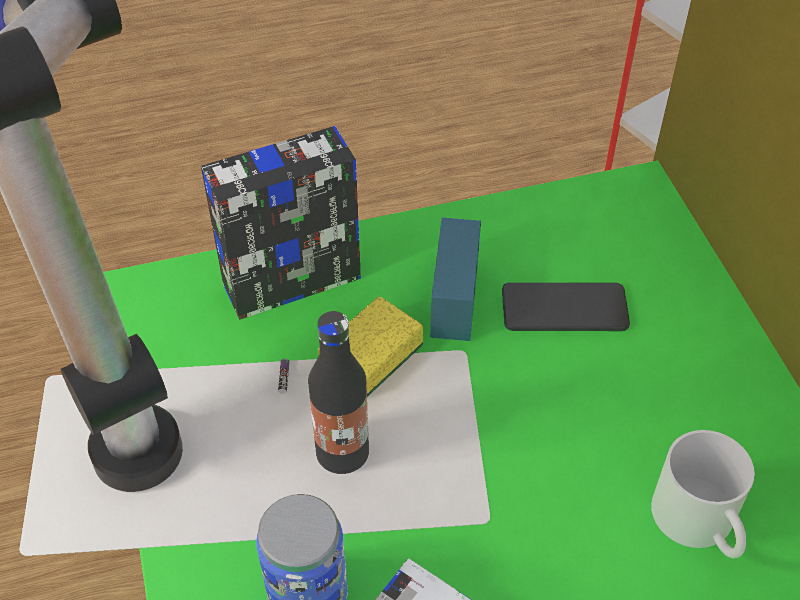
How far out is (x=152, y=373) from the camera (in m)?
1.125

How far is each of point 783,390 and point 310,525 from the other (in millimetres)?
607

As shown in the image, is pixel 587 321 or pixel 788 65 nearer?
pixel 788 65

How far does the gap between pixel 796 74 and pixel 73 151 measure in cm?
191.8

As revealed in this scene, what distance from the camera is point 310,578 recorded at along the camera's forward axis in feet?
3.381

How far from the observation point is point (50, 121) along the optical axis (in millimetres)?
2739

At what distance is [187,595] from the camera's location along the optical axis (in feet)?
3.758

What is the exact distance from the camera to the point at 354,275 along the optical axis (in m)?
1.410

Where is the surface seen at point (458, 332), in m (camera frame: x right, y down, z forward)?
(0.071, 0.039, 1.345)

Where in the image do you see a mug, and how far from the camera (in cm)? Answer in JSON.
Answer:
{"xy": [708, 479], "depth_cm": 122.4}

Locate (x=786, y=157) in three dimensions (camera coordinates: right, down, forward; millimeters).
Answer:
(428, -158, 1233)

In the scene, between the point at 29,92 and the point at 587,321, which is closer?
the point at 29,92

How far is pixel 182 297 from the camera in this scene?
55.16 inches

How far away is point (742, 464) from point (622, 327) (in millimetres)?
259

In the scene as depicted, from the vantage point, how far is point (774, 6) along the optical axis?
1194 mm

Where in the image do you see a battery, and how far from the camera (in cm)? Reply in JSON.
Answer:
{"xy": [283, 376], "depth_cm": 130.8}

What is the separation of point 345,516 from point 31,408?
3.927 ft

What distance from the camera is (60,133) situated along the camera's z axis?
271.1cm

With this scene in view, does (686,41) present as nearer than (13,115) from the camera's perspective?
No
